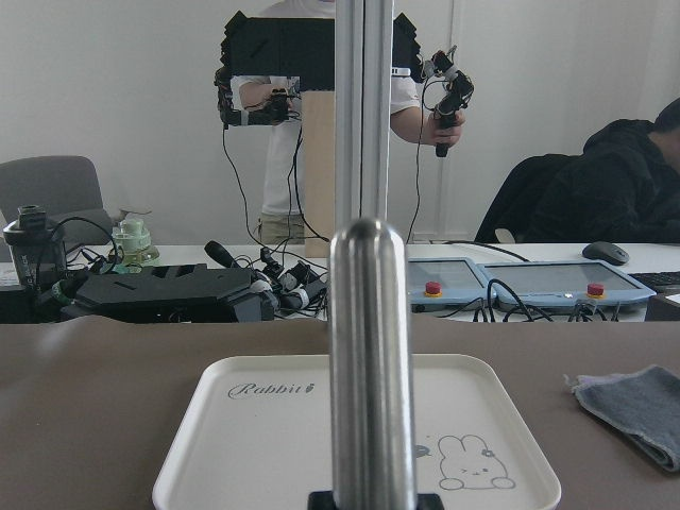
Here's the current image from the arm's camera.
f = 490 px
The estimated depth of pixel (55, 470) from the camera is 0.398 metres.
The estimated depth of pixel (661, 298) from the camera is 0.829 metres.
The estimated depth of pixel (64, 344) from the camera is 0.592 metres.
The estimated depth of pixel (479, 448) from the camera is 0.426 metres.
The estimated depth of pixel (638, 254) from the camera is 1.259 metres.
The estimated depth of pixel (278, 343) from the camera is 0.597 metres.
